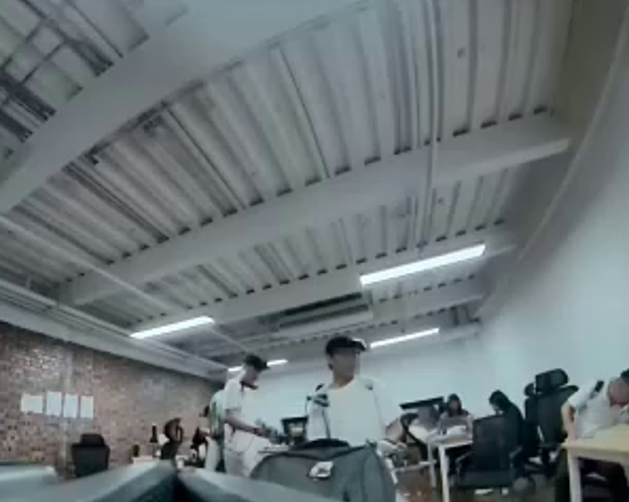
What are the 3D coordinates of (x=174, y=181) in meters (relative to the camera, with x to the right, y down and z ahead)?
(-0.994, -0.553, 2.250)

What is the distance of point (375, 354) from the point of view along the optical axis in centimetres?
532.0

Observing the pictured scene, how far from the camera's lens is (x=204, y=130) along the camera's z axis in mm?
1974

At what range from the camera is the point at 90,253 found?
8.663 feet

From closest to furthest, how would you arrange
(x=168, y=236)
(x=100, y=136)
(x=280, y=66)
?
(x=100, y=136) < (x=280, y=66) < (x=168, y=236)

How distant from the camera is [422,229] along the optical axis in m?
3.756

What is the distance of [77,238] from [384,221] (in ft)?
9.894

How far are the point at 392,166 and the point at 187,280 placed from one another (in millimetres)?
2492

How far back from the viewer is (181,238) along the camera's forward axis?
2.781m

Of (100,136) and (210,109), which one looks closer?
(100,136)

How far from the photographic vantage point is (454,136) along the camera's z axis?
2.628 m

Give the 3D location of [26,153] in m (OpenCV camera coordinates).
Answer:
(-1.583, -0.665, 1.357)

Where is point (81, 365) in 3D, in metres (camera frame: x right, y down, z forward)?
(-2.914, 1.469, 3.208)

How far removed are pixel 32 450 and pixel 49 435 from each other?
0.958ft

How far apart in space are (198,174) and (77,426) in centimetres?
342.4

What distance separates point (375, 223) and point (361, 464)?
3030 millimetres

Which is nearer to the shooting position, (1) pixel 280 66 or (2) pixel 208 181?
(1) pixel 280 66

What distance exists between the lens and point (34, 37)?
1076mm

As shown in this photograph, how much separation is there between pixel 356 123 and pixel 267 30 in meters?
1.131

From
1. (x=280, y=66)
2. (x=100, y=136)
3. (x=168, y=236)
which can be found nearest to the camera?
(x=100, y=136)

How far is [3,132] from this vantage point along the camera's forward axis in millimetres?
1347

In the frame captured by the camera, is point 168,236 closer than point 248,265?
Yes

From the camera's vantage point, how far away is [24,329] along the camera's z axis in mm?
2528
